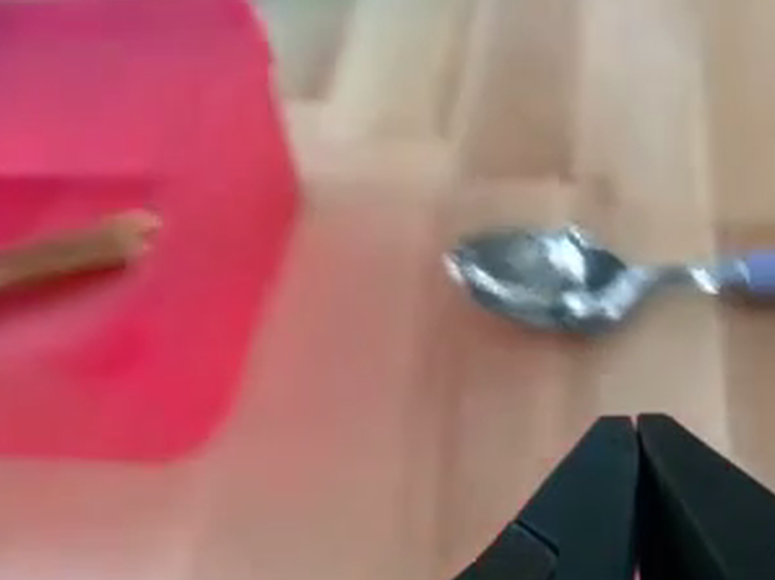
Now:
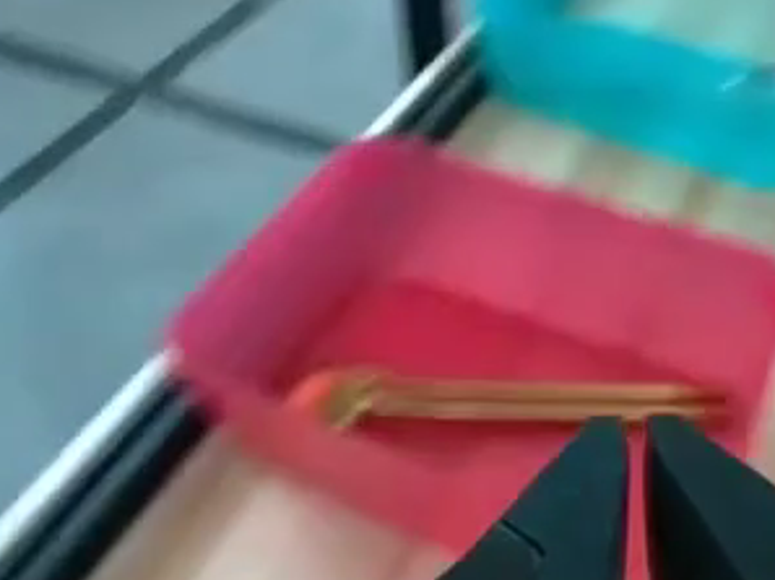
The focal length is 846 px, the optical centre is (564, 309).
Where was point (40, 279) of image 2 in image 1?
out of view
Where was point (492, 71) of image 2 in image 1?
out of view
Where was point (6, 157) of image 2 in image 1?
out of view
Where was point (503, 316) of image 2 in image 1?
[15, 180]
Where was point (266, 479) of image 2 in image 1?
out of view
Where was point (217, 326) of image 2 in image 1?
out of view
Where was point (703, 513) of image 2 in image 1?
on the gripper
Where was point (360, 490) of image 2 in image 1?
out of view
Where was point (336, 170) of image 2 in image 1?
out of view
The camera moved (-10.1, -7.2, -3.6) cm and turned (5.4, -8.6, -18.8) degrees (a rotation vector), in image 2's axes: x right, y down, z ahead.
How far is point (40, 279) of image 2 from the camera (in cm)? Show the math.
In image 1: out of view, so can't triangulate
Depth by eye ≈ 151.2 cm
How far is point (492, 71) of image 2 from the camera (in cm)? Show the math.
In image 1: out of view, so can't triangulate
Depth by eye ≈ 44.7 cm
